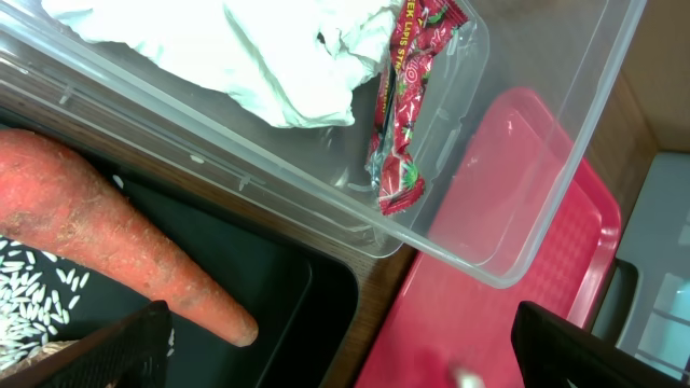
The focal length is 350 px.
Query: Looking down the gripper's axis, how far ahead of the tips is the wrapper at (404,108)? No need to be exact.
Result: 14 centimetres
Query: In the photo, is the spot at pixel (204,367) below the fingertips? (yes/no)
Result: yes
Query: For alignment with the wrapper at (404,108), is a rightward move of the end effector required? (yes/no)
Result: yes
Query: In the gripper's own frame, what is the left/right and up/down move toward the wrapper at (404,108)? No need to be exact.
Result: right: 4 centimetres, up: 3 centimetres
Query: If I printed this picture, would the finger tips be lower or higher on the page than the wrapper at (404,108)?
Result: lower
